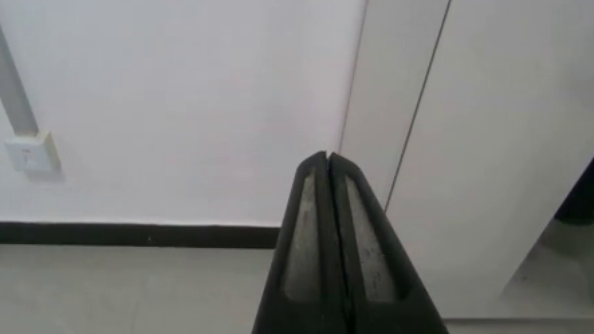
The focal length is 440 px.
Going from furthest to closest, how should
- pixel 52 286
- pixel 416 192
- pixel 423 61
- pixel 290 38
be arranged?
pixel 52 286 > pixel 290 38 > pixel 416 192 > pixel 423 61

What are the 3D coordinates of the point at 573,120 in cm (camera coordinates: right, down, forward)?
(26.5, -4.5, 42.3)

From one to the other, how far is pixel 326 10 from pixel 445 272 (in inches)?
14.67

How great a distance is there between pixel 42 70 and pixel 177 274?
38.3cm

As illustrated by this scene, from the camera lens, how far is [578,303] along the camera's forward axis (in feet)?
2.250

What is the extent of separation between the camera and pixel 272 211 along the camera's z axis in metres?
0.768

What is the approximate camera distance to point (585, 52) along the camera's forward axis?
1.246 ft

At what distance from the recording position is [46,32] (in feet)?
1.839

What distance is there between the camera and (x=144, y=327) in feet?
2.255

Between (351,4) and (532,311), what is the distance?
21.08 inches

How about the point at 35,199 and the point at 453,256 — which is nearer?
the point at 453,256

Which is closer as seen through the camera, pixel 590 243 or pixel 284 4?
pixel 284 4

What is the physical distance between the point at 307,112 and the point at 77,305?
48.7cm

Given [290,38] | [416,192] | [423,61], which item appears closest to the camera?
[423,61]

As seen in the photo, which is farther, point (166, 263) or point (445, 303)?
point (166, 263)

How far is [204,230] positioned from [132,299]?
0.542ft

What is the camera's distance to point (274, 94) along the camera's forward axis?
2.081 feet

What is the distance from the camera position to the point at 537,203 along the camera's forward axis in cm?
49.2

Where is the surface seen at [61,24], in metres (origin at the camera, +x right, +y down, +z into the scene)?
(-0.298, -0.179, 0.555)

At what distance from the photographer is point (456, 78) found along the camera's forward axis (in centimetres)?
38.1

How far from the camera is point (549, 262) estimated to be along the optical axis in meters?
0.732

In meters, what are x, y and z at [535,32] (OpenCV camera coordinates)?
(0.195, -0.110, 0.364)

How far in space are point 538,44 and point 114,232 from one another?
68.5 centimetres
